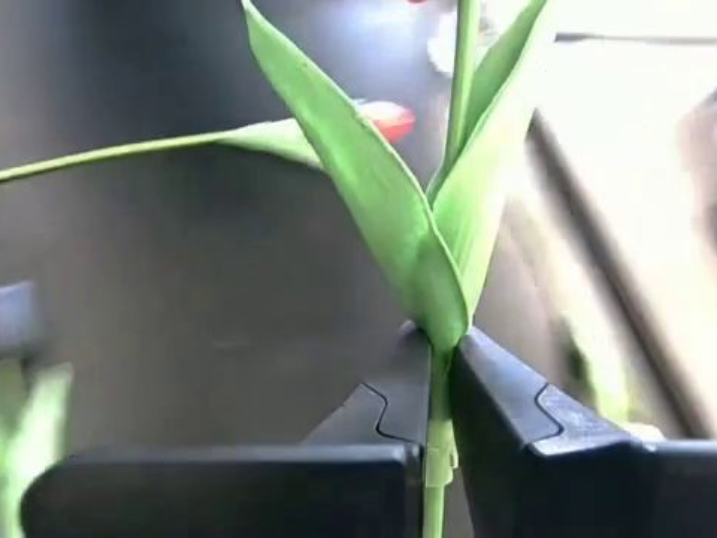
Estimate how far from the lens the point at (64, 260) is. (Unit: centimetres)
32.8 cm

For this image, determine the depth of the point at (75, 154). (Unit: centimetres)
35.4 cm

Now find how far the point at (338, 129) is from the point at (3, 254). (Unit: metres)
0.311 m

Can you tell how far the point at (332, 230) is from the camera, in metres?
0.405 m

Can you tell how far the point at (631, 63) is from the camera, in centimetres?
227.6 cm

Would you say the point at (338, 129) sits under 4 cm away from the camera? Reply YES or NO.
NO

